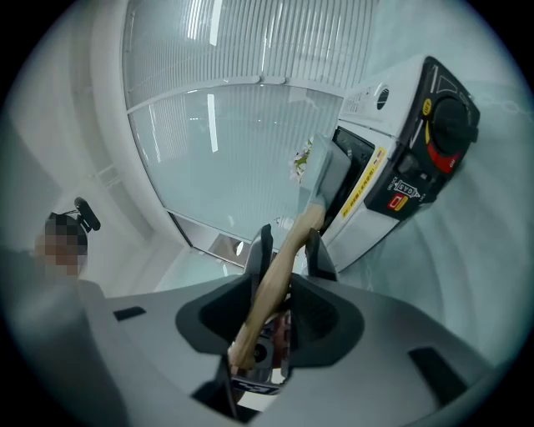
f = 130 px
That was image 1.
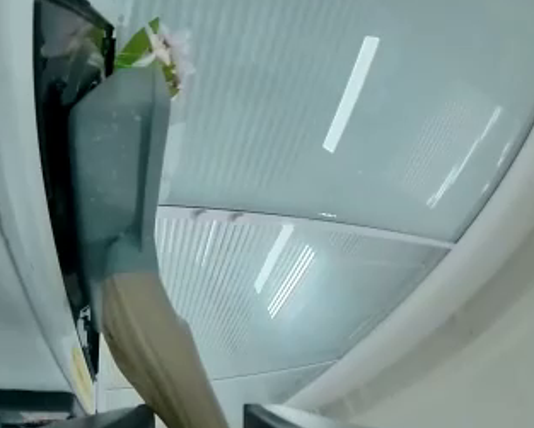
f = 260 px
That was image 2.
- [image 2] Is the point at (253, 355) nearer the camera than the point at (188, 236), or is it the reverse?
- The nearer one is the point at (188, 236).
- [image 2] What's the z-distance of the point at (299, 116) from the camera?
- Roughly 23.3 in from the viewpoint.
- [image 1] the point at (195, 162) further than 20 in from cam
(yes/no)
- Yes
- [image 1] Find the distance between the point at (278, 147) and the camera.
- It's about 21.0 in away.
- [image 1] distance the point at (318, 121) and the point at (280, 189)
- About 15.2 in apart.
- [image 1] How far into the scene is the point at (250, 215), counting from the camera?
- Estimated at 35.9 in.
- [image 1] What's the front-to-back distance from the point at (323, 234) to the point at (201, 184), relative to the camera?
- It's 26.4 in farther away.
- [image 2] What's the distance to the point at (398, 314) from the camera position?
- Somewhere near 60.9 in.
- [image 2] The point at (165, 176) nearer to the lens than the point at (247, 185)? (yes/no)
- Yes
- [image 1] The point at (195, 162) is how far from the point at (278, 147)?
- Estimated: 22.2 in.
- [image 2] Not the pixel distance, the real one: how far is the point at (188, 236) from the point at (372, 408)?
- It's about 123.2 in.
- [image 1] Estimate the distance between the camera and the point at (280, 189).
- Roughly 27.2 in from the viewpoint.
